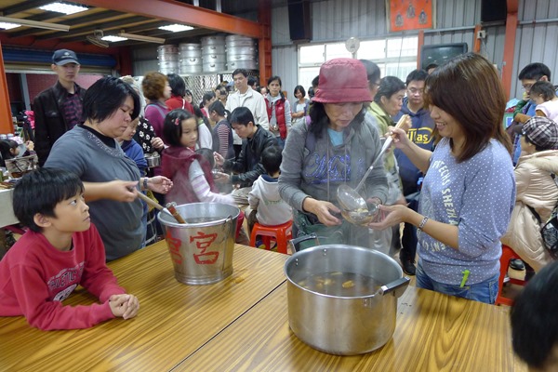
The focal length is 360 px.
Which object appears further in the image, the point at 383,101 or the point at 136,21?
the point at 136,21

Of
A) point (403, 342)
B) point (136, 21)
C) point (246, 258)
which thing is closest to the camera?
point (403, 342)

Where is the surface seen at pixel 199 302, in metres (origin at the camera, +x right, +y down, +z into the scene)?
(-0.26, 0.39, 1.20)

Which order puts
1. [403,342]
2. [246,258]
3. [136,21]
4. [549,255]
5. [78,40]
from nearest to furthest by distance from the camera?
[403,342] < [246,258] < [549,255] < [136,21] < [78,40]

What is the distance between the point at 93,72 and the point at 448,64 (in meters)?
12.5

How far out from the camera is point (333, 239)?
5.51 ft

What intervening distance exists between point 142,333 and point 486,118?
1.20 meters

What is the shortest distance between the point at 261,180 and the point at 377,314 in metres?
2.07

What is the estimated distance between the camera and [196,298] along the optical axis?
48.1 inches

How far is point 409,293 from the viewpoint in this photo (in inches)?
48.2

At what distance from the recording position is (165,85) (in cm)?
330

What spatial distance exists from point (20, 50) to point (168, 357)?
38.4 feet

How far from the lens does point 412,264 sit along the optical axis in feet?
10.4

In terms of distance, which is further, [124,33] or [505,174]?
[124,33]

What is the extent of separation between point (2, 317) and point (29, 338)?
18 centimetres

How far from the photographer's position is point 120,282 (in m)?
1.35

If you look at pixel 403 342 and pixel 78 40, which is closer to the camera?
pixel 403 342

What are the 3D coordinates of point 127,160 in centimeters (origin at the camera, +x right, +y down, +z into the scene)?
(-68, -11, 162)

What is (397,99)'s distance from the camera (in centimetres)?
277

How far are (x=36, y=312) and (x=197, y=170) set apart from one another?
142 centimetres

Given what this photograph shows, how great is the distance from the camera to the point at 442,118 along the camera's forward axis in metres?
1.17

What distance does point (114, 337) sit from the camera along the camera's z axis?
103cm

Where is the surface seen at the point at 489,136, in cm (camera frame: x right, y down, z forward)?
(66, -15, 113)
